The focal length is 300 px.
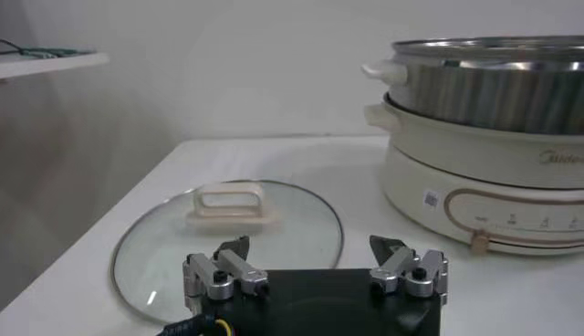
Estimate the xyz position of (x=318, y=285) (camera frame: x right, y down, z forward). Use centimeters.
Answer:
(1.3, 6.0, 15.7)

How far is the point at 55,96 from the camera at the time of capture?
69.8cm

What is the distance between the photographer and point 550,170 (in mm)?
281

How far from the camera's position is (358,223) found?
16.01 inches

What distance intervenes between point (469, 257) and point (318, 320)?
28.5cm

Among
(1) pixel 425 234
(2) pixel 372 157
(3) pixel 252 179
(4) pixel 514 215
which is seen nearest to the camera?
(4) pixel 514 215

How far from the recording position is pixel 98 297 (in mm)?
305

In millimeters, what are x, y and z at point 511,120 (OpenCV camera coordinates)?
(200, -47, 274)

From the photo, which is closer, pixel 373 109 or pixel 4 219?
pixel 373 109

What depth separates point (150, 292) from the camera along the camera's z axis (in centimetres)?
30.6

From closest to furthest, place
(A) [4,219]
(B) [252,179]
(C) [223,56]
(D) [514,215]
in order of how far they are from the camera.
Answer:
(D) [514,215], (B) [252,179], (C) [223,56], (A) [4,219]

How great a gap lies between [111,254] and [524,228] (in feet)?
1.532

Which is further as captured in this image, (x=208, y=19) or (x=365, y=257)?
(x=208, y=19)

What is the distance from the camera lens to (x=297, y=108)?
70.4cm

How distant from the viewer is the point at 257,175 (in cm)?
54.8

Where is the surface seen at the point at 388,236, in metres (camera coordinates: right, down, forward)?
(0.119, 0.082, 0.380)

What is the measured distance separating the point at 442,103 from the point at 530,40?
0.277 metres

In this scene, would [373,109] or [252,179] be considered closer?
[373,109]

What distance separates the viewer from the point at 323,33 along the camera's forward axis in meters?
0.633

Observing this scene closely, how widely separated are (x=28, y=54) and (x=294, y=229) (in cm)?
51.3

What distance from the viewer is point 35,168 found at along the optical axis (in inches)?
30.54

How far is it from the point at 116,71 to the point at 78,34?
0.099 m

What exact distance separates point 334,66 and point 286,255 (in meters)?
0.462
